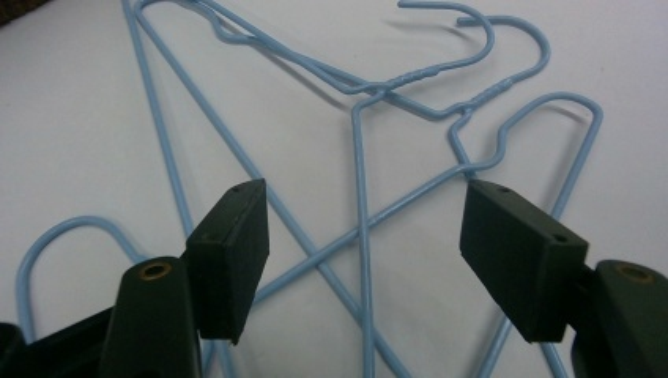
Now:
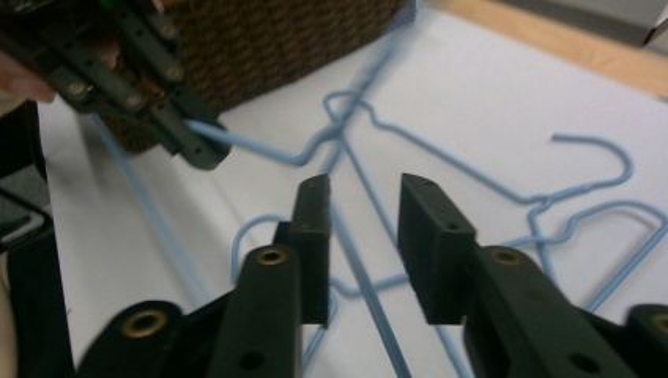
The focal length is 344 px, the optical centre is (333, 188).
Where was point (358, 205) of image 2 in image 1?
[220, 171]
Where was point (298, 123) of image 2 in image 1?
[101, 57]
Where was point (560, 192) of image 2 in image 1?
[479, 97]
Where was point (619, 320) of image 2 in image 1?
hidden
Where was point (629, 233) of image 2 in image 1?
[559, 134]
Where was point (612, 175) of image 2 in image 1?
[530, 63]
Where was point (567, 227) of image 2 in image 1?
[498, 144]
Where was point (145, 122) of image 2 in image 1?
moved
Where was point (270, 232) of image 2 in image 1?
[86, 248]
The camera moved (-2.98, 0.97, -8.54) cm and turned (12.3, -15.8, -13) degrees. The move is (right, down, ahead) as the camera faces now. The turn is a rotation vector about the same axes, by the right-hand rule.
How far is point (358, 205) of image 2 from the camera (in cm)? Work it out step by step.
Same point in image 1: (220, 171)
Lens distortion: small
Without the rotation = (220, 171) rotated by (-12.3, 15.8, 13) degrees = (316, 231)
Disparity in x = 316 - 358 = -42 px
Pixels from centre = 316 - 333 = -17 px
Depth = (focal length * move right - pixels from centre * move ahead) / disparity = (344 * (-2.98) - (-17) * (-8.54)) / (-42) = (-1025.12 - 145.18) / (-42) = -1170.3 / (-42) = 27.9 cm
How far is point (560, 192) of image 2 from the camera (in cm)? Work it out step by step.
Same point in image 1: (479, 97)
Lens distortion: small
Without the rotation = (479, 97) rotated by (-12.3, 15.8, 13) degrees = (615, 215)
Disparity in x = 615 - 560 = 55 px
Pixels from centre = 615 - 333 = 282 px
Depth = (focal length * move right - pixels from centre * move ahead) / disparity = (344 * (-2.98) - 282 * (-8.54)) / 55 = (-1025.12 - (-2408.28)) / 55 = 1383.16 / 55 = 25.1 cm
